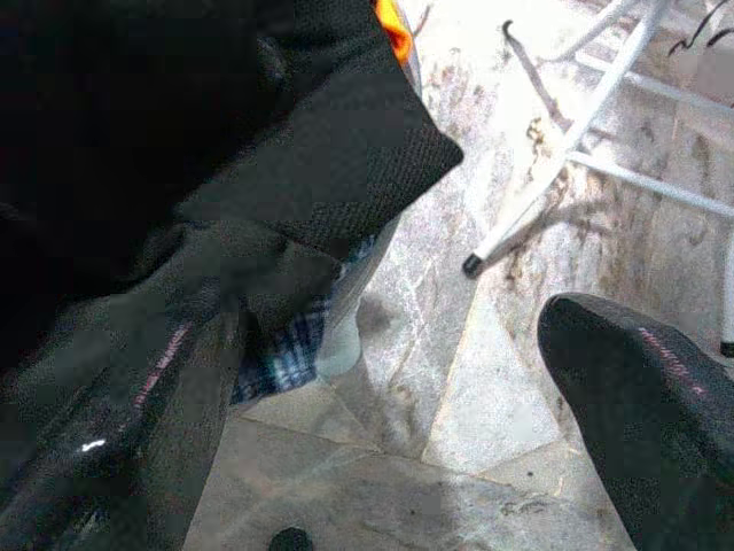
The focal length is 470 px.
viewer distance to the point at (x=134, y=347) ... 6.9 cm
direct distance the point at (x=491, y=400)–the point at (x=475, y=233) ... 29.1 cm
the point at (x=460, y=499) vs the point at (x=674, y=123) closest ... the point at (x=460, y=499)
